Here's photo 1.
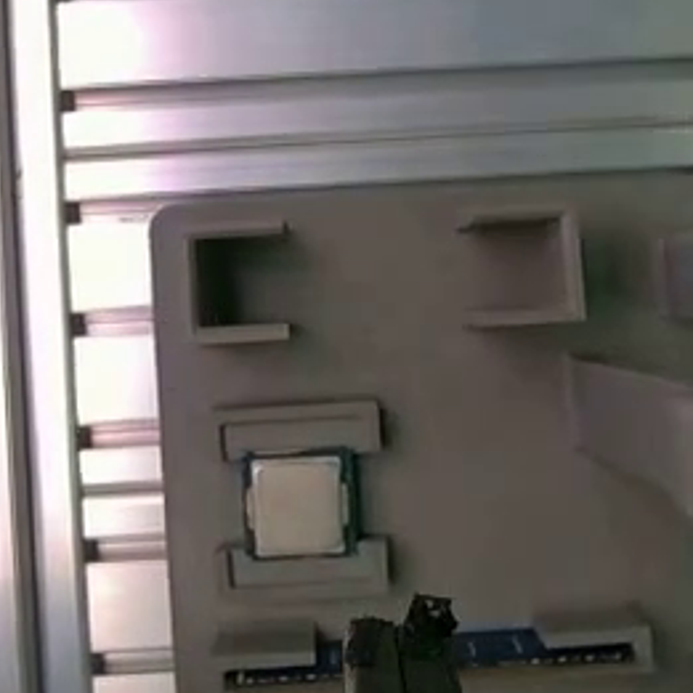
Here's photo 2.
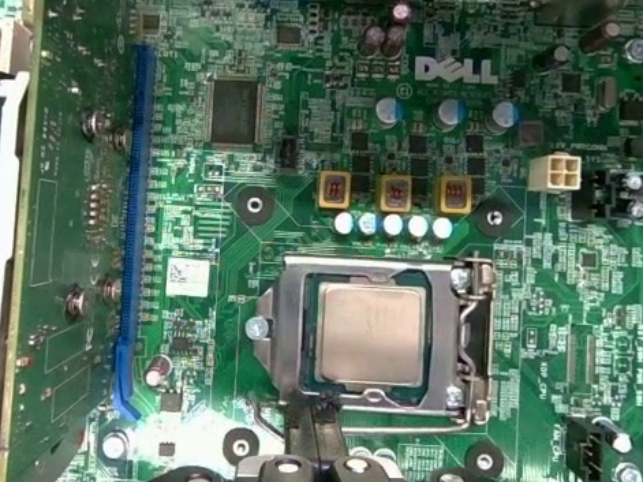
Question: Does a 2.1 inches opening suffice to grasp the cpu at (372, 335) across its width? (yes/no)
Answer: Yes

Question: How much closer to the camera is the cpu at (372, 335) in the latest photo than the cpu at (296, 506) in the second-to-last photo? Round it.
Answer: 8 inches

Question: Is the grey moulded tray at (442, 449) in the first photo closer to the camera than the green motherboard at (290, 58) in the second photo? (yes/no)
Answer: No

